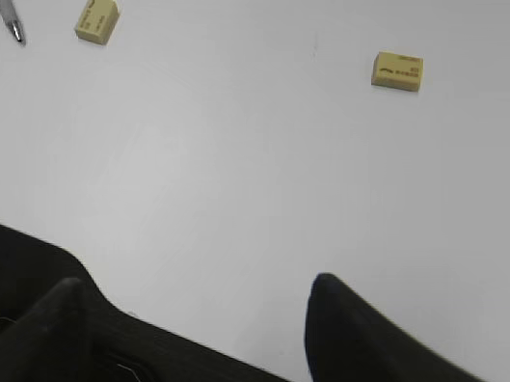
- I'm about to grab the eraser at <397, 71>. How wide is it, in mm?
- about 23 mm
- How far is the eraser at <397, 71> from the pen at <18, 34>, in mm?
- about 280 mm
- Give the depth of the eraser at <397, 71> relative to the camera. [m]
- about 0.338 m
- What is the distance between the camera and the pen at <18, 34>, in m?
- about 0.360 m
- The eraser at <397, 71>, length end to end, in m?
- about 0.032 m
